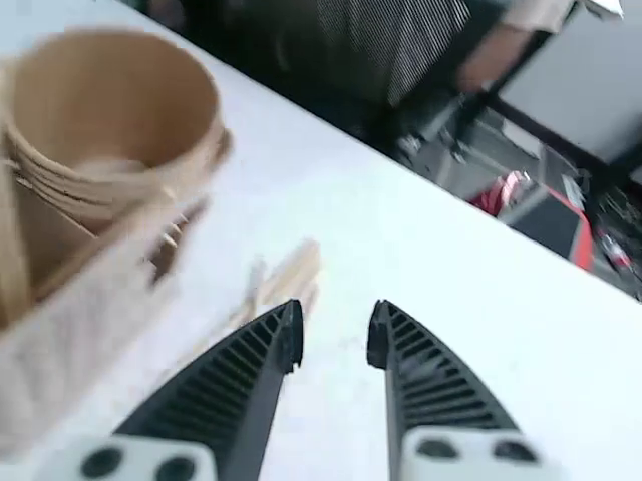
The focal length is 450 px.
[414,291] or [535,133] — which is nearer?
[414,291]

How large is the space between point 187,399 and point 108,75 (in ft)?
0.503

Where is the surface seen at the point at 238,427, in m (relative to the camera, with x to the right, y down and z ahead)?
(-0.014, 0.036, 0.085)

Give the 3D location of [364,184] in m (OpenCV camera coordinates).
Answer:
(0.049, -0.050, 0.457)

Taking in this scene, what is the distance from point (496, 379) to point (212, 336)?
24.3 cm

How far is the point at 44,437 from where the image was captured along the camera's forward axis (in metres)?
0.258

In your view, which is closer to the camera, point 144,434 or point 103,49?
point 144,434

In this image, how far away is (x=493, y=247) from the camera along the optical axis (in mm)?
476

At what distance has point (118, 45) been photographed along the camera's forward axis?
181 millimetres

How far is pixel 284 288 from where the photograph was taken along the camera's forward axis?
14.31 inches

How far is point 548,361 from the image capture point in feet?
1.383

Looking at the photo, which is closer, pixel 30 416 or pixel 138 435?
pixel 138 435

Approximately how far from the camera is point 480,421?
0.083 meters

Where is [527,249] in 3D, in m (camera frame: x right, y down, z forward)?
(0.228, 0.015, 0.493)

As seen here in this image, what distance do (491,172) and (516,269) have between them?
135.1cm

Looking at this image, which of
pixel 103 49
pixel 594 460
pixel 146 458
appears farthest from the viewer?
pixel 594 460

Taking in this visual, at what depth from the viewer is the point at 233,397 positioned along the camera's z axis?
93mm

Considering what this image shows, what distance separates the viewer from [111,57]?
185 mm

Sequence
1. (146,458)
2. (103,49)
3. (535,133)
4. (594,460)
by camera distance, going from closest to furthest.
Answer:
(146,458), (103,49), (594,460), (535,133)

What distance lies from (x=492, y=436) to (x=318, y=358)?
274mm

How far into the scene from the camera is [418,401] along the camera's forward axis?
91mm

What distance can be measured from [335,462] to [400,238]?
208mm

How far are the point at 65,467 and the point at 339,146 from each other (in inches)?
16.75
